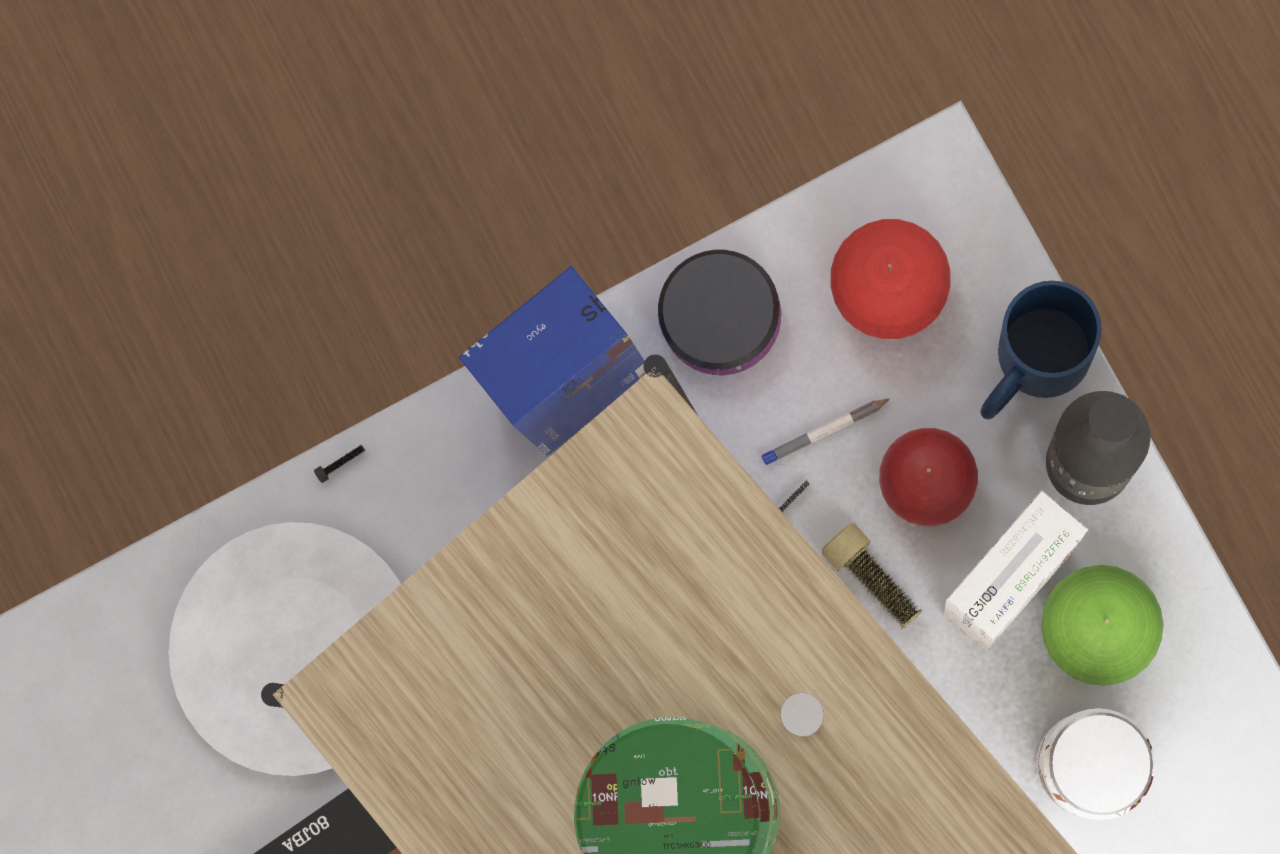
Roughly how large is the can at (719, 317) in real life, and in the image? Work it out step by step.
Physical span ≈ 8.7 cm
Edge pixels: (719, 250), (719, 374)
Apparent span = 374 - 250 = 124 px
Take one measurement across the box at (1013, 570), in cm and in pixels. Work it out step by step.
Physical span ≈ 3.9 cm
Edge pixels: (990, 550), (1037, 591)
Apparent span = sqrt((1037 - 990)^2 + (591 - 550)^2) = 62 px
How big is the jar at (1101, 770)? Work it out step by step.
Physical span ≈ 7.1 cm
Edge pixels: (1055, 724), (1136, 804)
Apparent span = sqrt((1136 - 1055)^2 + (804 - 724)^2) = 114 px
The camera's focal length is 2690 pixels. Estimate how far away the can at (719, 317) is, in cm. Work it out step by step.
Depth = focal length * physical span / apparent span = 2690 * 8.7 / 124 = 188.7 cm
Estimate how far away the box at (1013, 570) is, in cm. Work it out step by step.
Depth = focal length * physical span / apparent span = 2690 * 3.9 / 62 = 169.2 cm
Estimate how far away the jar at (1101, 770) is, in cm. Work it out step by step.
Depth = focal length * physical span / apparent span = 2690 * 7.1 / 114 = 167.5 cm
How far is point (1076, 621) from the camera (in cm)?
177.8
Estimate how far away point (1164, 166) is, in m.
2.710
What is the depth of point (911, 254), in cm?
181.8
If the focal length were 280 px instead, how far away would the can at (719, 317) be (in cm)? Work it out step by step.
Depth = focal length * physical span / apparent span = 280 * 8.7 / 124 = 19.6 cm
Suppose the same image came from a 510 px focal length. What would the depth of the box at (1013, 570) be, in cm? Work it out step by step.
Depth = focal length * physical span / apparent span = 510 * 3.9 / 62 = 32.1 cm
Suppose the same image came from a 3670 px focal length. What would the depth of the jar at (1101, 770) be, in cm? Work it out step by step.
Depth = focal length * physical span / apparent span = 3670 * 7.1 / 114 = 228.6 cm
